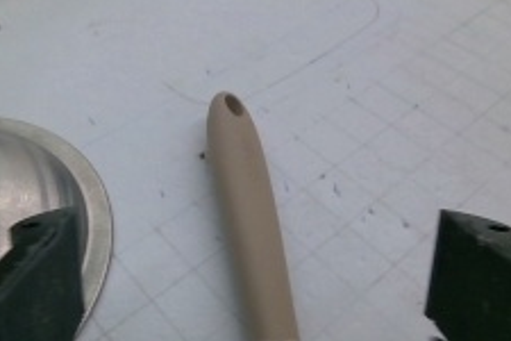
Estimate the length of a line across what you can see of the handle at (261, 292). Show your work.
True span ≈ 1.8 cm
Edges: (241, 297), (289, 286)
Apparent span = √((289 - 241)² + (297 - 286)²) = 49 px
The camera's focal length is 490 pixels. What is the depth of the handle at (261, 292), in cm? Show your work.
Distance from the camera = focal length · true span / apparent span = 490 · 1.8 / 49 = 18.0 cm
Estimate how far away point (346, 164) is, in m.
0.216
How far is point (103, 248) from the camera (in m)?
0.187
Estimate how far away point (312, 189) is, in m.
0.207
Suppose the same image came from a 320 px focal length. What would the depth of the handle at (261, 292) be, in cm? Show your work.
Distance from the camera = focal length · true span / apparent span = 320 · 1.8 / 49 = 11.8 cm
